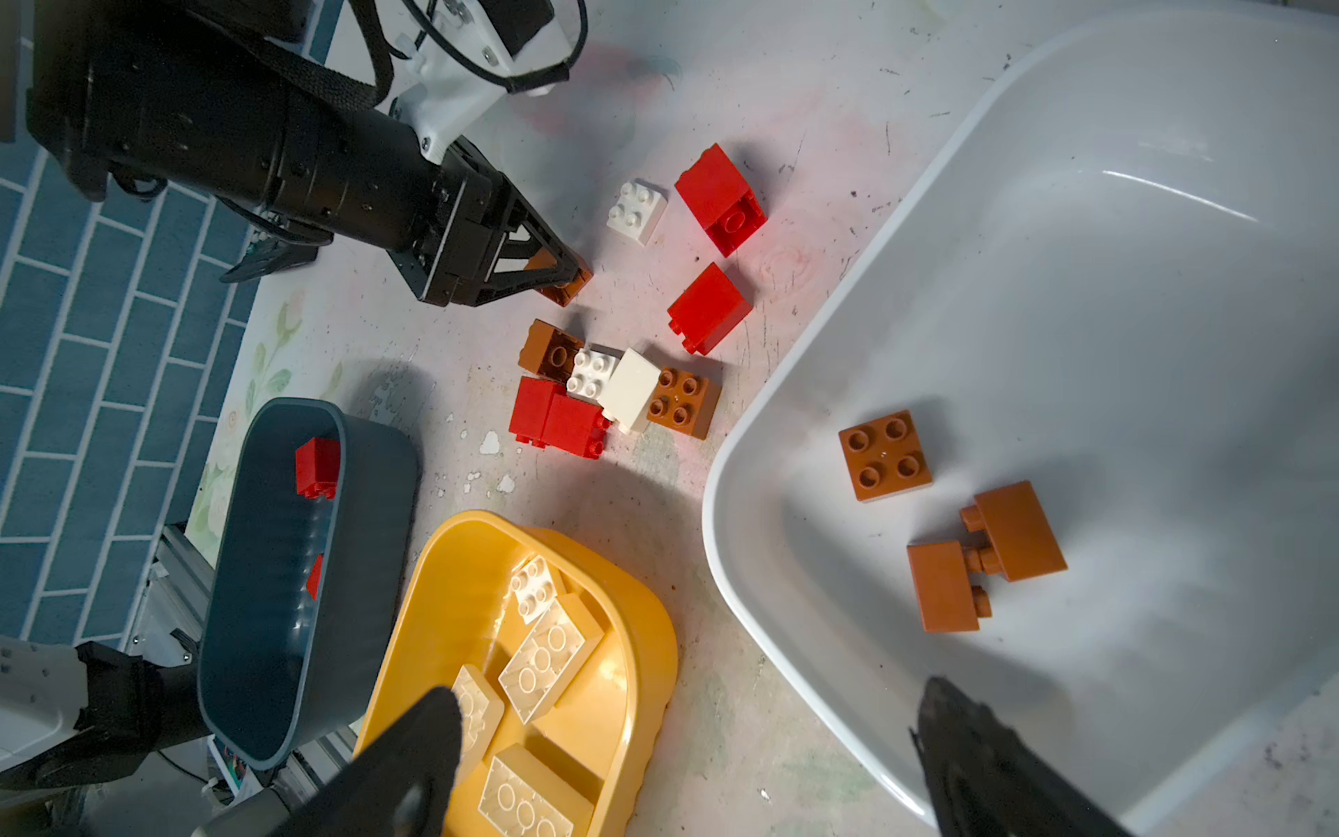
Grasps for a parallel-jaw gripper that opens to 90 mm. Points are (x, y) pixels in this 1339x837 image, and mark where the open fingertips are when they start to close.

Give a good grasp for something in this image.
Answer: [[690, 241], [761, 174]]

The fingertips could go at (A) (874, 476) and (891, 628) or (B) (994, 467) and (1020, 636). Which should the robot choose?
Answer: B

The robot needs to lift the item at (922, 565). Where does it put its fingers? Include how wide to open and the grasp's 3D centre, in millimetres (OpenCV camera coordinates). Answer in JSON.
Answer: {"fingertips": [[925, 503], [1030, 623]], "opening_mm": 57, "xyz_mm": [126, 50, 202]}

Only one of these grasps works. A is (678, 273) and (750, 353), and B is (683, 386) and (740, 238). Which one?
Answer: A

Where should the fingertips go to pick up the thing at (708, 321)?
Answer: [[650, 307], [783, 319]]

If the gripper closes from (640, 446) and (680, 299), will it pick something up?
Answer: No

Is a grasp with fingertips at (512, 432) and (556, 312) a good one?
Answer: No

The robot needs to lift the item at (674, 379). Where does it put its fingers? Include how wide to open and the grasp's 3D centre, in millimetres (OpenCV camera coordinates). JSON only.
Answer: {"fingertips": [[564, 467], [608, 337]], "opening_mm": 88, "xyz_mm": [-63, -20, 318]}

